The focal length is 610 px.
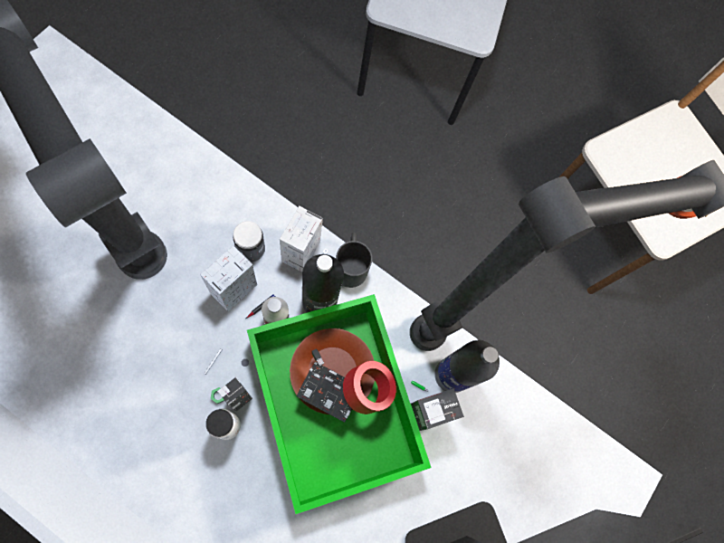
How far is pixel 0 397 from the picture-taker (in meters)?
1.364

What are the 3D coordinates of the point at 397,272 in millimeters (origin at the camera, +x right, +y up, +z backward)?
(131, -5, -2220)

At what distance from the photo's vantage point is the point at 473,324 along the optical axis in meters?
2.192

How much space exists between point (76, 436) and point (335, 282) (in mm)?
685

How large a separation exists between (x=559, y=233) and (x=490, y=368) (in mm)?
526

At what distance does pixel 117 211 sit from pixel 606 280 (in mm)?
1695

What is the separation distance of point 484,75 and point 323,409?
67.67 inches

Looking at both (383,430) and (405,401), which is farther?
(383,430)

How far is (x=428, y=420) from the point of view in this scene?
1.273 metres

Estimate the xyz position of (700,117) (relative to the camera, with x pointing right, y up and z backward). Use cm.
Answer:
(142.7, 65.0, -255.5)

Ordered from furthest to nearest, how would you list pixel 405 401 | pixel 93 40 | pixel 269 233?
1. pixel 93 40
2. pixel 269 233
3. pixel 405 401

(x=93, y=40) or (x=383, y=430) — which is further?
(x=93, y=40)

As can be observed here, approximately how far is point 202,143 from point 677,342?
5.972ft

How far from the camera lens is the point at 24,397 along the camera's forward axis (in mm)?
1369

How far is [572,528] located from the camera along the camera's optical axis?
1.222 meters

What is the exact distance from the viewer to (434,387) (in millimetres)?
1468

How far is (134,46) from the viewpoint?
2384 mm

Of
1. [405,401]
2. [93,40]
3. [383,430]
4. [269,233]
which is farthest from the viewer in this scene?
[93,40]

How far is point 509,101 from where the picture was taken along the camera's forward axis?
248.2 cm

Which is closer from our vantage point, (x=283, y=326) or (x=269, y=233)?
(x=283, y=326)

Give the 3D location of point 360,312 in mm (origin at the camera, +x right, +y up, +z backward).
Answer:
(-3, -101, -1487)

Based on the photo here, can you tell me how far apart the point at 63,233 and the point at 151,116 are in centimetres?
37.9

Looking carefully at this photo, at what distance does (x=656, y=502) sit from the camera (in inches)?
81.57
